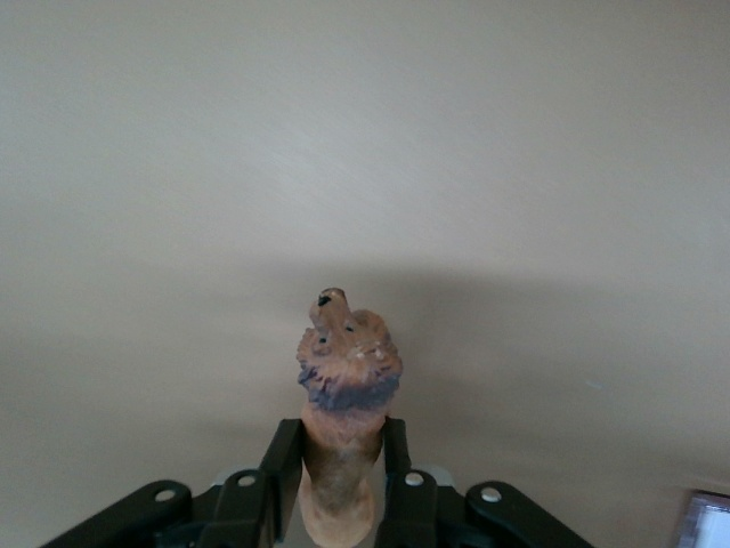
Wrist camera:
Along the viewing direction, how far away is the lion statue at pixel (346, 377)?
13.5 centimeters
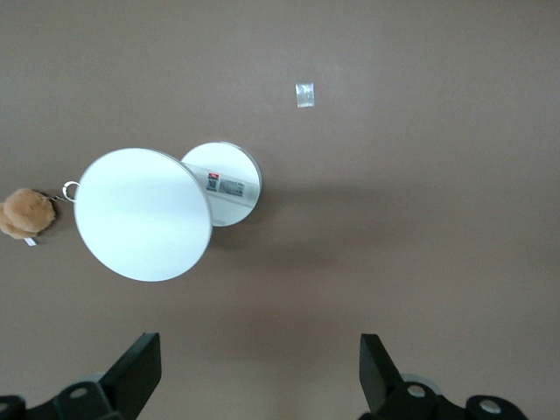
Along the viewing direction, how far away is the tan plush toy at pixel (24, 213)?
47.6 centimeters
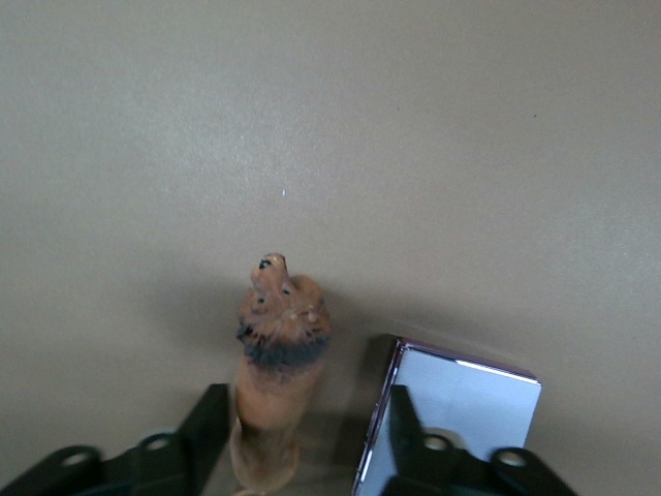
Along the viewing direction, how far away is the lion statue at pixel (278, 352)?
12.6 centimeters
